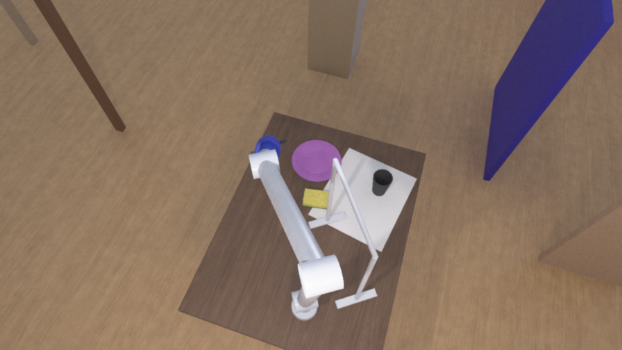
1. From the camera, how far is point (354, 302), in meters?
1.53
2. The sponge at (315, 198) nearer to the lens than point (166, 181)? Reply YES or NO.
YES
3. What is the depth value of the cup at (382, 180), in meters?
1.77
